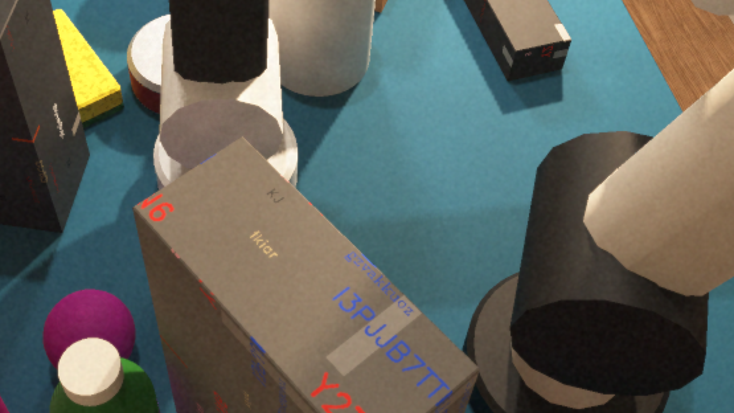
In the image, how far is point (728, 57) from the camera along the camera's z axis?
2.103m

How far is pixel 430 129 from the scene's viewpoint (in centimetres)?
79.1

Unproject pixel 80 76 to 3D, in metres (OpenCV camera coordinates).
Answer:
(-0.216, -0.098, 0.765)

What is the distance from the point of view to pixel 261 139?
65.1cm

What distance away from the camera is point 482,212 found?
75.1 cm

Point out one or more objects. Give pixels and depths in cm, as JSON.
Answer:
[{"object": "ball", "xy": [87, 323], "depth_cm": 62.0}]

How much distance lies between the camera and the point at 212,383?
518mm

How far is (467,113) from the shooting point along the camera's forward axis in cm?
80.2

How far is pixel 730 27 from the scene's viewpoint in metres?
2.152

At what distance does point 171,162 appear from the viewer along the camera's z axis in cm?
71.5

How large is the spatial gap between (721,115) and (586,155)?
4.71 inches

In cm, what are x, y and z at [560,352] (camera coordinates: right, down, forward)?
(10.1, 7.6, 54.9)
